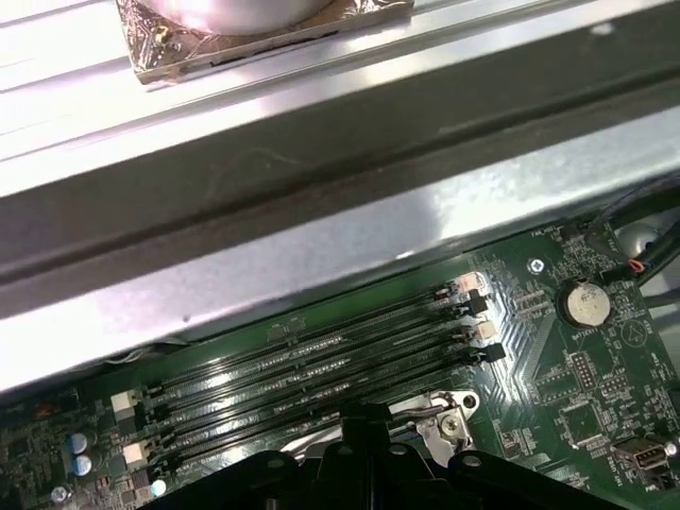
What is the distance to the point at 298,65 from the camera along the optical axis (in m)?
0.240

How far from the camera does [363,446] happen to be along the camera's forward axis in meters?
0.115

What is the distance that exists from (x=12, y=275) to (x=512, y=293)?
0.637ft

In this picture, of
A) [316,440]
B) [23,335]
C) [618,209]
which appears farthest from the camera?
[618,209]

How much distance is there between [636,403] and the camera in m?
0.192

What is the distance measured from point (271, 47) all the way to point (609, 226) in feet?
0.669

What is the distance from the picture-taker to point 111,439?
0.182 m

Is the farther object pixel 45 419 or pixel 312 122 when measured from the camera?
pixel 45 419

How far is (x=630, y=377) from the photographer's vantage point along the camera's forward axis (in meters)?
0.194

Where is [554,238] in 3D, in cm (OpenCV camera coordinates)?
(10.4, -1.1, 20.3)

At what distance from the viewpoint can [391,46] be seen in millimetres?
244

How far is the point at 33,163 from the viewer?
0.736ft

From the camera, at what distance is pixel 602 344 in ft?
0.641

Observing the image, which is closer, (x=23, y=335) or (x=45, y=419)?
(x=23, y=335)

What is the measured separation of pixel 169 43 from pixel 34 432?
0.205 meters

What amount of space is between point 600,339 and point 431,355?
0.082 metres

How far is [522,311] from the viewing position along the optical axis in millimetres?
197

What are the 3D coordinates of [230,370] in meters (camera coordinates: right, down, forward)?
(-0.049, 0.049, 0.187)

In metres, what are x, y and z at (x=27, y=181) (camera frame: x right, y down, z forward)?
(-0.167, -0.042, 0.221)

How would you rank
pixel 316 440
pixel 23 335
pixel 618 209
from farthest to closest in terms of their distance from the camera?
pixel 618 209, pixel 316 440, pixel 23 335

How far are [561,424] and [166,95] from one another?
26.3 centimetres
